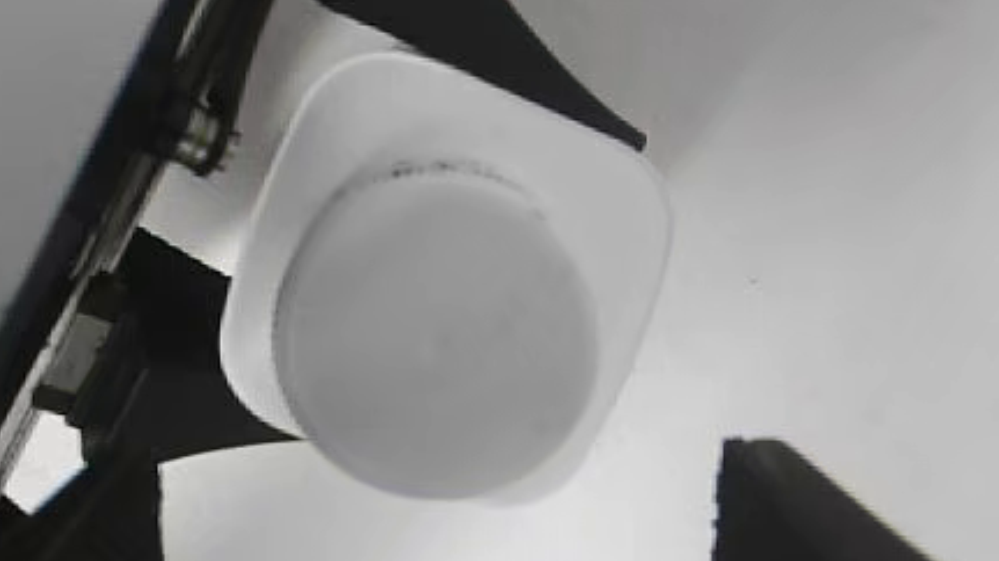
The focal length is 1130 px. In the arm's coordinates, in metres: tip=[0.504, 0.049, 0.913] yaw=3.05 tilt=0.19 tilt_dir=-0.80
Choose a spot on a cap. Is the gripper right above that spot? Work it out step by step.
Cap: at (434, 332)
Going straight down, the gripper lands at: (463, 438)
Error right in the image ~ -0.004 m
Error up in the image ~ 0.014 m
Image right, in the arm's axes = (cos(yaw), sin(yaw)) = (cos(3.05), sin(3.05)) = (-0.996, 0.091)
Image up, in the arm's axes = (-sin(yaw), cos(yaw)) = (-0.091, -0.996)
Move = error right * image right + error up * image up = -0.004 * (-0.996, 0.091) + 0.014 * (-0.091, -0.996) = (0.003, -0.014) m
Goal = tip + move = (0.504, 0.049) + (0.003, -0.014) = (0.507, 0.035) m
Distance to move = sqrt(0.003**2 + (-0.014)**2) = 0.014 m
Lined up (within 0.02 m)? 0.014 < 0.02, so yes
